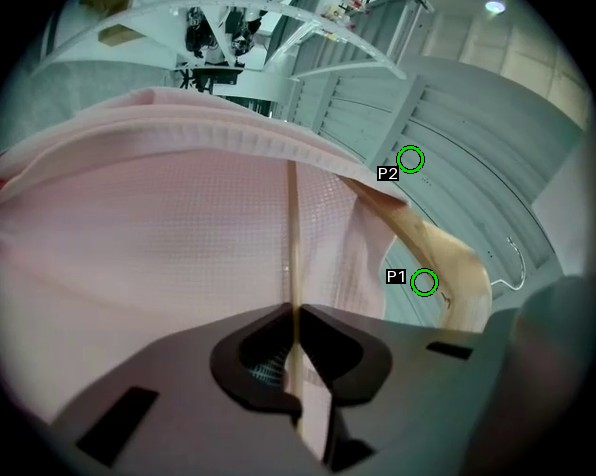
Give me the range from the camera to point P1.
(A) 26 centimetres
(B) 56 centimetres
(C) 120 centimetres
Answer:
C
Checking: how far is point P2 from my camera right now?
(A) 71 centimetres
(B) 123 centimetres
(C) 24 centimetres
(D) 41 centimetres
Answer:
B
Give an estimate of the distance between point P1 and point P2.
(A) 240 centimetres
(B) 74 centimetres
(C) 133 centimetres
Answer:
C
